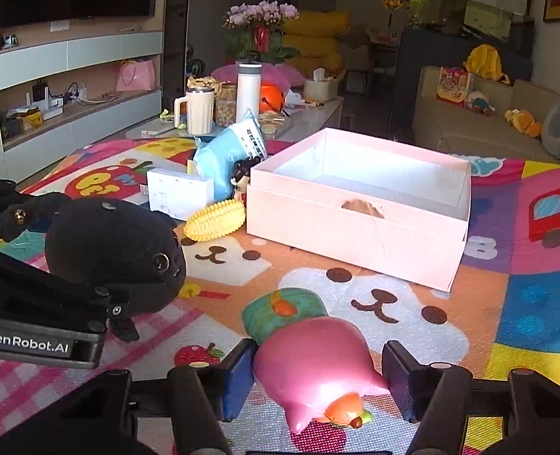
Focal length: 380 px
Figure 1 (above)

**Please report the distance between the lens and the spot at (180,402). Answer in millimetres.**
around 74 mm

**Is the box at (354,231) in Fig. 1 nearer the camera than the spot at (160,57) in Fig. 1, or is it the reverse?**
the box at (354,231) in Fig. 1

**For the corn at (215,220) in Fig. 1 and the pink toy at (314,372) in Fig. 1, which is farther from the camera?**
the corn

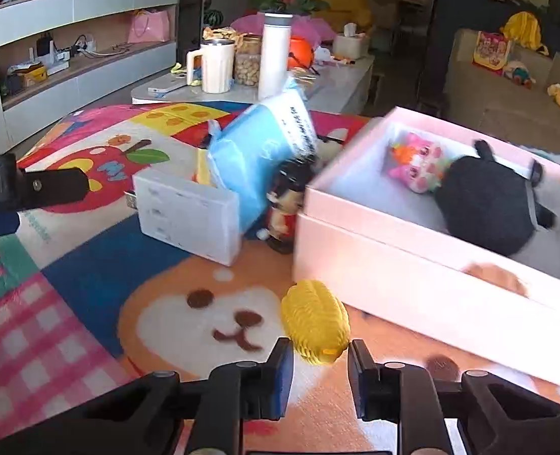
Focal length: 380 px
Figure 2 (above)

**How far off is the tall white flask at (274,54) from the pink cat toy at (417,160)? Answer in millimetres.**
around 625 mm

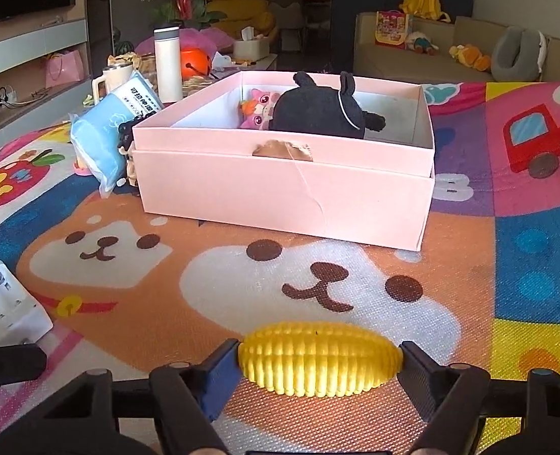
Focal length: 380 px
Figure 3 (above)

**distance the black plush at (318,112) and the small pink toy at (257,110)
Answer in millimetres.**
around 102 mm

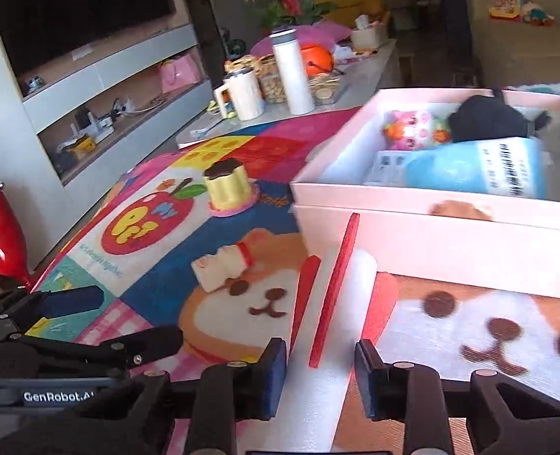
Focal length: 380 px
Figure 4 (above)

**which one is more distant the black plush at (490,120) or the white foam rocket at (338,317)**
the black plush

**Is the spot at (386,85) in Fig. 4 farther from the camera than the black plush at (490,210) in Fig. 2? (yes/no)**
yes

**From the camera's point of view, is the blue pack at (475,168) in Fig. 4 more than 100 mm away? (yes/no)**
yes

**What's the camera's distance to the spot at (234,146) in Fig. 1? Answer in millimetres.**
around 411 mm

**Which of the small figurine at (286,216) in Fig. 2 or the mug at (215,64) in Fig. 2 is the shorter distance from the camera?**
the small figurine

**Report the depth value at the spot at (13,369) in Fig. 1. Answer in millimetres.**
around 194 mm

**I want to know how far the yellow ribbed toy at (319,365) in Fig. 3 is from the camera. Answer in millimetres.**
around 112 mm

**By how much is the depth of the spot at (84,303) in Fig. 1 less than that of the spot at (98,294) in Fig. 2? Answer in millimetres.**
84 mm

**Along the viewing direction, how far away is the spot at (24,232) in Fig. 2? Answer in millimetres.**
around 264 mm

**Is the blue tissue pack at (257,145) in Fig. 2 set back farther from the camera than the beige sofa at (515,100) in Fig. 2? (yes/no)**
no

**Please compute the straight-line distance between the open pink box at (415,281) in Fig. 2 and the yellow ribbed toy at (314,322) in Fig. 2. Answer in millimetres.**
around 85 mm

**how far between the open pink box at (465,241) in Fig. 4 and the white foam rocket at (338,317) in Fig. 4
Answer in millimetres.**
around 112 mm

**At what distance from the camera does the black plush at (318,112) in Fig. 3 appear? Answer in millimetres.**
around 294 mm

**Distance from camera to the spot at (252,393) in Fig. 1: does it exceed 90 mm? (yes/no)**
yes

